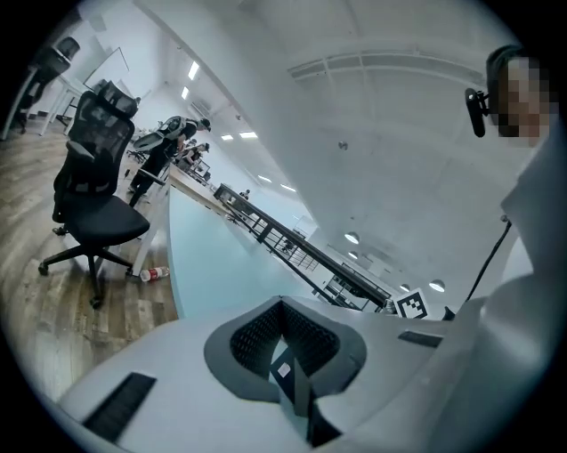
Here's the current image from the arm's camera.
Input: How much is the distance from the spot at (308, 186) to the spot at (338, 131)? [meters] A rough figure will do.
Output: 1.71
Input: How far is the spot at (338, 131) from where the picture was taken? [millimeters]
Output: 2369
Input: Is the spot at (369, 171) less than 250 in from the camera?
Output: yes
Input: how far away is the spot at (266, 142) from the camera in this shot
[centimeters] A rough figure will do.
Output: 236
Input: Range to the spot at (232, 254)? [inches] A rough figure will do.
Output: 22
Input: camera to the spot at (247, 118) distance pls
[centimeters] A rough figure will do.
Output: 189
